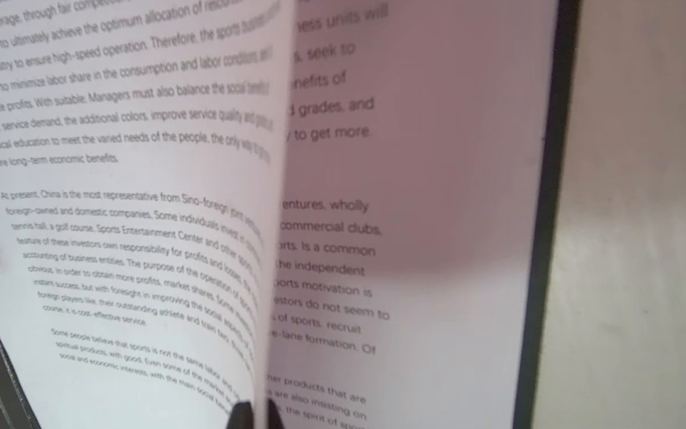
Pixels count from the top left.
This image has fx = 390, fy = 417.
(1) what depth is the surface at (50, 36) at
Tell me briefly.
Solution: 0.107 m.
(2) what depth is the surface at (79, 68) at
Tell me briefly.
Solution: 0.110 m.
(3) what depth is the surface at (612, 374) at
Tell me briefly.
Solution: 0.122 m.
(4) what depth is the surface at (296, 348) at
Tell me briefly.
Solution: 0.138 m.
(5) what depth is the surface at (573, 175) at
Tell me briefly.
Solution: 0.105 m.
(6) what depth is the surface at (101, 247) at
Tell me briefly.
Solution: 0.136 m.
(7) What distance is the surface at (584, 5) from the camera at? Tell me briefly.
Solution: About 0.092 m from the camera.
